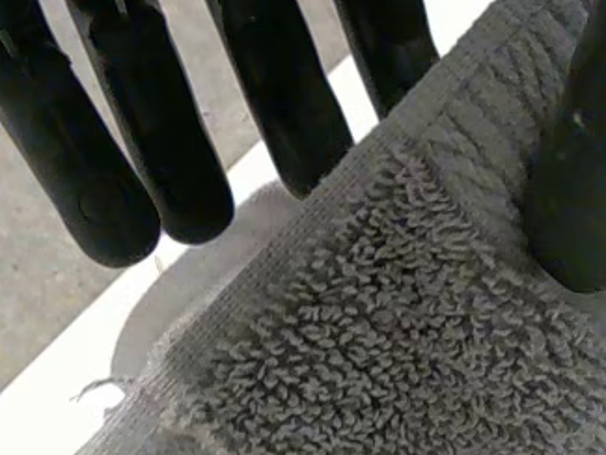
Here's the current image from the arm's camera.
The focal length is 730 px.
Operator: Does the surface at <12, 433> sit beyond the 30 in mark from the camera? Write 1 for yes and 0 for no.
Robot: 0
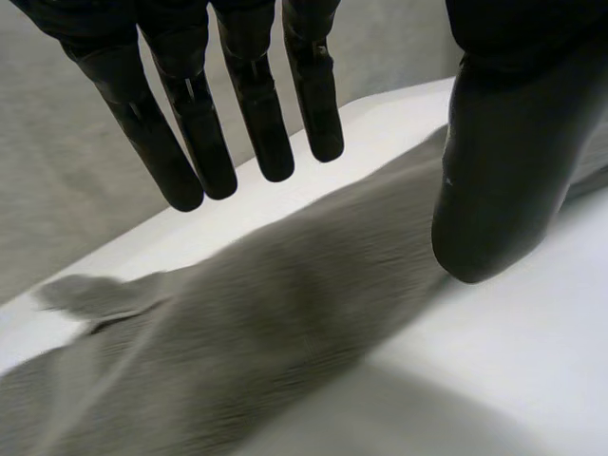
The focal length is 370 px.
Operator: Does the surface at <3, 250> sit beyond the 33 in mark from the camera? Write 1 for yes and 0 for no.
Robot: 0
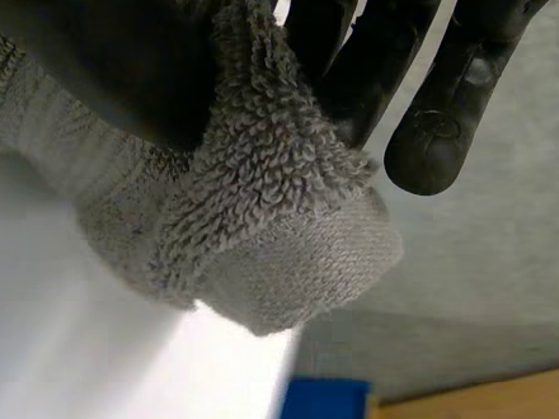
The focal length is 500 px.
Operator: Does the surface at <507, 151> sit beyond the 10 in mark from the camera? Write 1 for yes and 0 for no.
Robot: 1
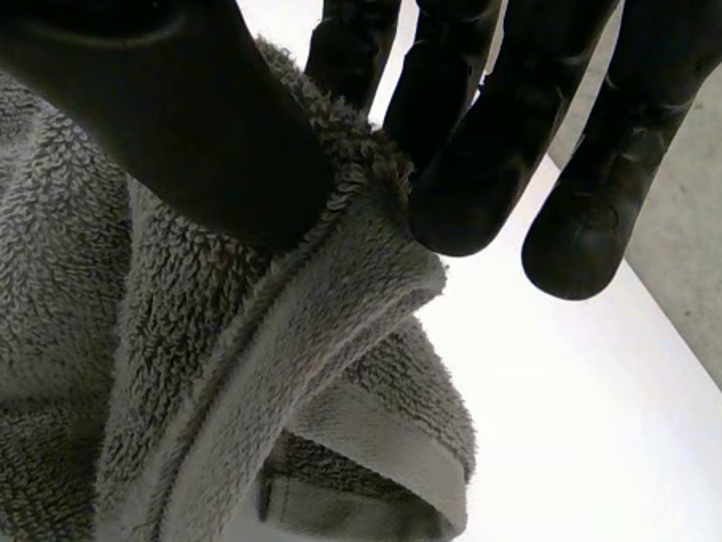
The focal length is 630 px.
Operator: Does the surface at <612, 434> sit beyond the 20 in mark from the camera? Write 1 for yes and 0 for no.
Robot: 0
